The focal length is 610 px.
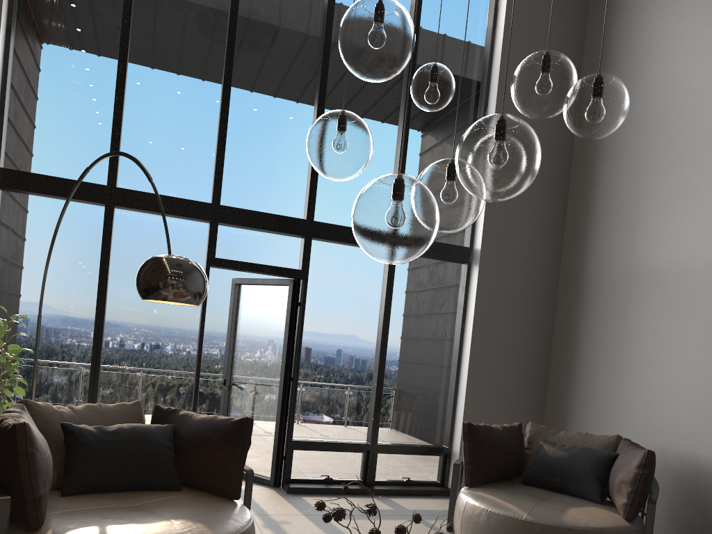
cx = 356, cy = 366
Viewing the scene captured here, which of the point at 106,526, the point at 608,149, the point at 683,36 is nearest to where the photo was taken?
the point at 106,526

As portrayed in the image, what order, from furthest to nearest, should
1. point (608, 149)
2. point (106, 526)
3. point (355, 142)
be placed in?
point (608, 149)
point (106, 526)
point (355, 142)

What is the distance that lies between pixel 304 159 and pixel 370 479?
3115 millimetres

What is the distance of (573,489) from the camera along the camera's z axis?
4.64 m

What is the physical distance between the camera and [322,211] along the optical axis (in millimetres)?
5766

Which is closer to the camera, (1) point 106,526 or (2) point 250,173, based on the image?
(1) point 106,526

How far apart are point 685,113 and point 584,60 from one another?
1706mm

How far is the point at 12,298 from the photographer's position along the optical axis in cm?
496

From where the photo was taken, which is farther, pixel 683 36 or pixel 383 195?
pixel 683 36

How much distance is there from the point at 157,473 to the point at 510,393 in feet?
12.6

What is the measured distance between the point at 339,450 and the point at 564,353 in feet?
8.12

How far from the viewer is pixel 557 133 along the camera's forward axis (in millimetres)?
6246

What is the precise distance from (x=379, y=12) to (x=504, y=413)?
4929 mm

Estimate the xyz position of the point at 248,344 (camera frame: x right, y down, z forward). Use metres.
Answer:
(-1.07, -0.21, 6.05)

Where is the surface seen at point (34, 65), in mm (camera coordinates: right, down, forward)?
(-2599, -2428, 4919)

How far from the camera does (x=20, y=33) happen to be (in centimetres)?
487

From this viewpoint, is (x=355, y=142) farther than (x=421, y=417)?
No

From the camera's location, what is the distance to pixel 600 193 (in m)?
5.87

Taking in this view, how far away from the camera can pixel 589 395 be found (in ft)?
18.9

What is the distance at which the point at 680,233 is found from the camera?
16.2 ft

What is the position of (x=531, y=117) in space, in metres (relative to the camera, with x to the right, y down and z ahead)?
(0.61, -0.86, 2.12)

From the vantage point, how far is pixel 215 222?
5.35 metres

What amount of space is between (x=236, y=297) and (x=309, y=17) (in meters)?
2.71
